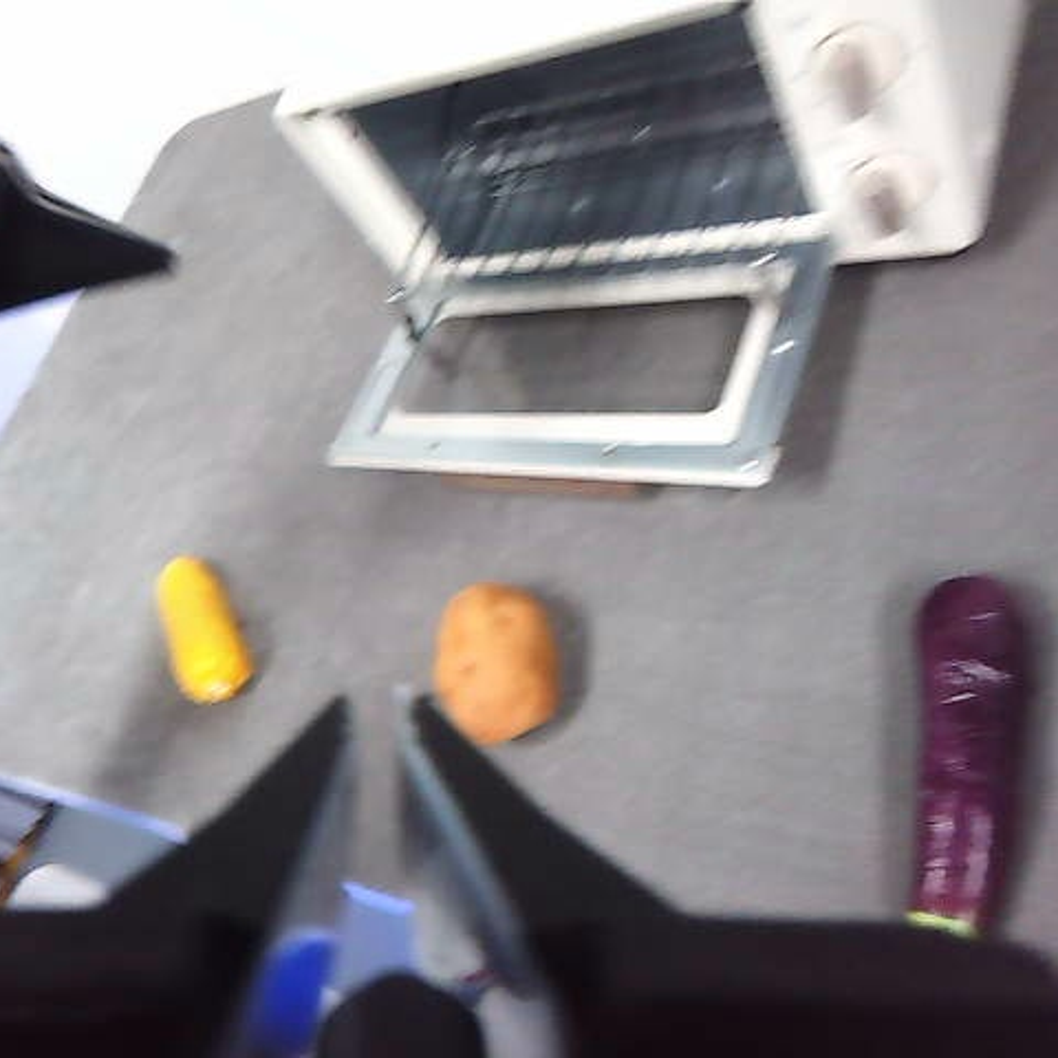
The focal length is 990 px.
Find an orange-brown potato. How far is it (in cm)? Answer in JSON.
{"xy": [497, 662], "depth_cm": 50.0}
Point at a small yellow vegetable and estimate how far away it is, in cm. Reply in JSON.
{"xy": [201, 629], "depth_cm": 66.2}
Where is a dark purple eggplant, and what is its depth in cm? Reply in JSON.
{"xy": [964, 737], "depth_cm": 38.5}
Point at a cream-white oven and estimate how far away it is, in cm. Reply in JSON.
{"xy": [668, 133], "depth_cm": 63.7}
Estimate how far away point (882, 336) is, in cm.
53.8
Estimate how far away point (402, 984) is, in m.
0.103
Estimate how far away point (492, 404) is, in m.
0.674
